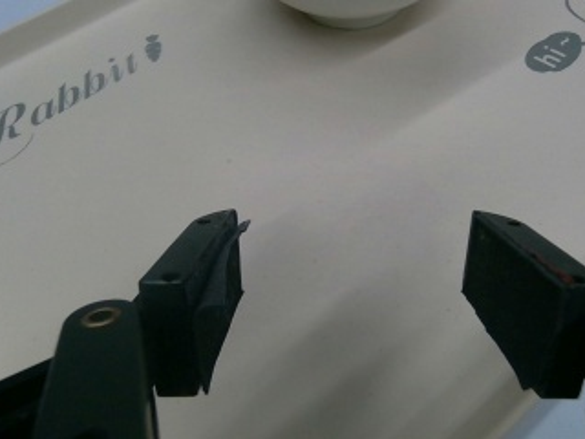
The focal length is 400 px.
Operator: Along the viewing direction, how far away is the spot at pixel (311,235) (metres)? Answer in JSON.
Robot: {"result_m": 0.15}
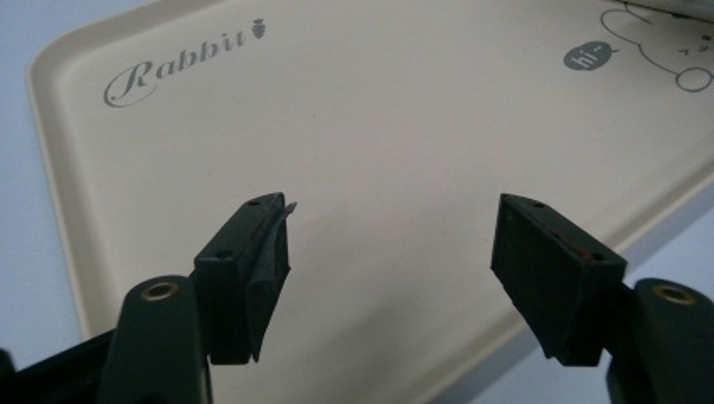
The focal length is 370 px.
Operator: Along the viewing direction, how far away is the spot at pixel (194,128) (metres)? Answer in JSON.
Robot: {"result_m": 0.19}
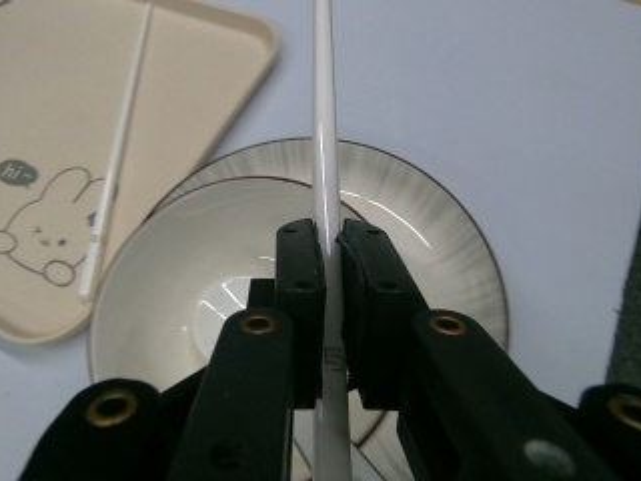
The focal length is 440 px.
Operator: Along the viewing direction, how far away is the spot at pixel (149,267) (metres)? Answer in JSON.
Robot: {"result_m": 0.17}
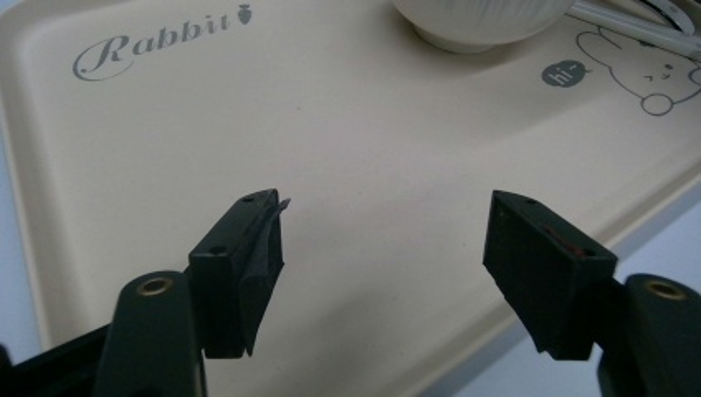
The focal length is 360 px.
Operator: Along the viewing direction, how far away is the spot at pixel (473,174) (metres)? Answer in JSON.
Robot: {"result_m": 0.17}
